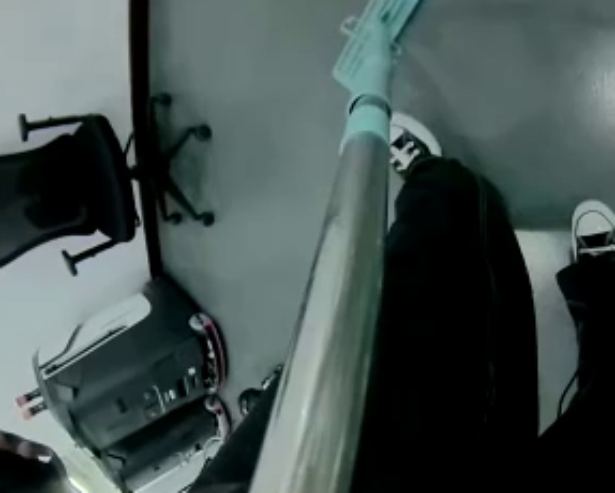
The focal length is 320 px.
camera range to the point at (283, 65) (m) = 0.974
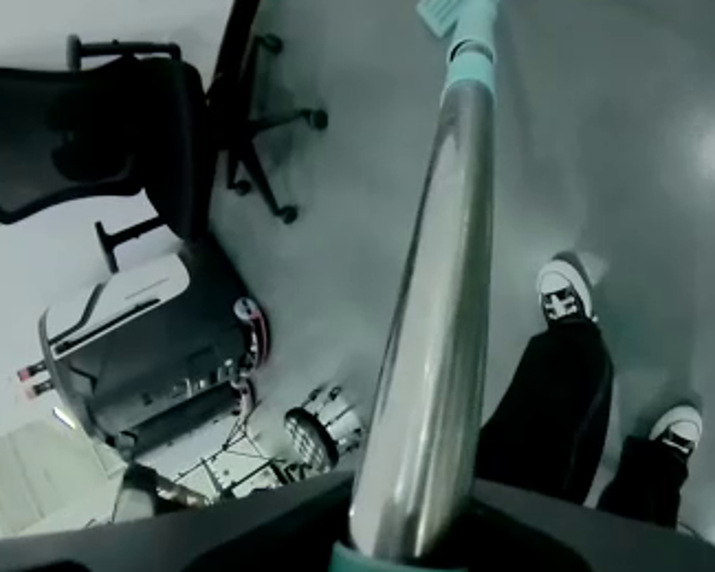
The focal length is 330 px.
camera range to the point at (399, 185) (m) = 0.904
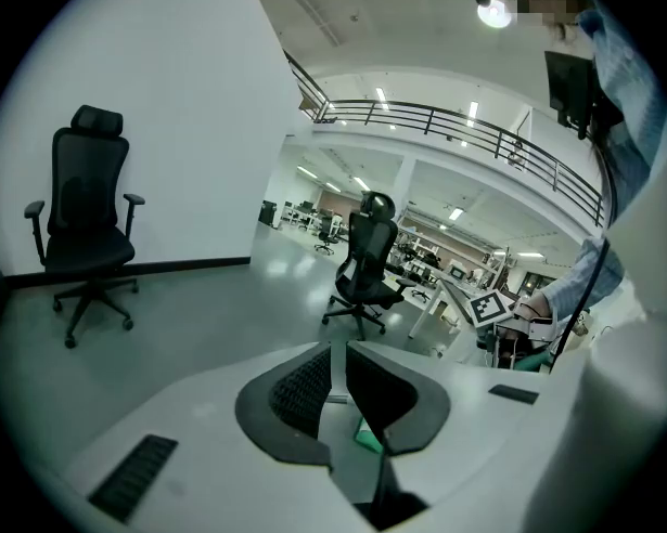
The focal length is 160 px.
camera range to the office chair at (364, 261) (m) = 1.202
